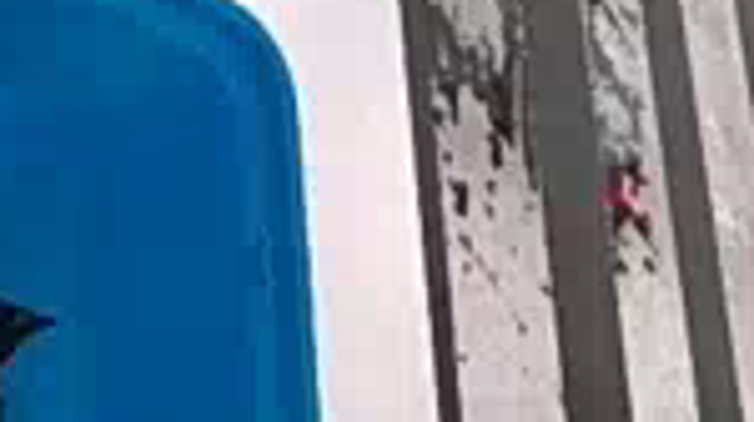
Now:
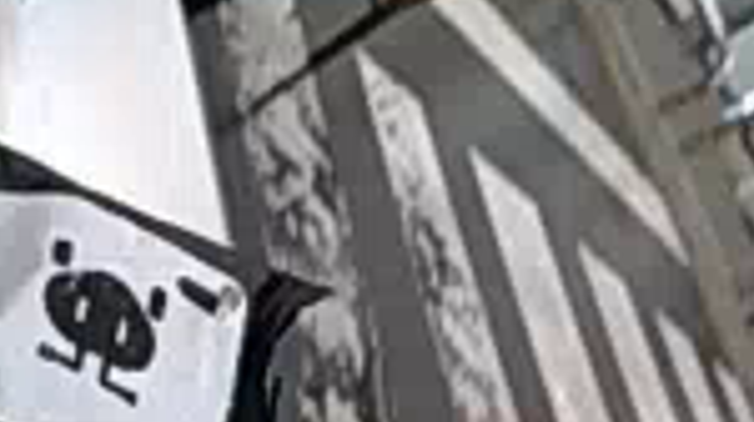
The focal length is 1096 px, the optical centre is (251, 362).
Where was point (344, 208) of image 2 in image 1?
out of view
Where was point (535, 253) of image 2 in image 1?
out of view
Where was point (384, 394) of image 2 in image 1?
[522, 97]
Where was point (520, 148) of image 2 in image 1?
out of view
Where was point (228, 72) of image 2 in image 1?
out of view
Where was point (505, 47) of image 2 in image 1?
out of view
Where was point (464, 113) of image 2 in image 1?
out of view
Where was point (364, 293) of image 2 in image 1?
out of view
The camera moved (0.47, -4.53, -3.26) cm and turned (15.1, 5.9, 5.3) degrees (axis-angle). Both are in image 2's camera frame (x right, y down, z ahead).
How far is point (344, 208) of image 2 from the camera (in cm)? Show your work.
Same point in image 1: out of view, so can't triangulate
Estimated depth ≈ 271.8 cm
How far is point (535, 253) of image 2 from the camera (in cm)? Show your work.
Same point in image 1: out of view, so can't triangulate
Estimated depth ≈ 389.0 cm
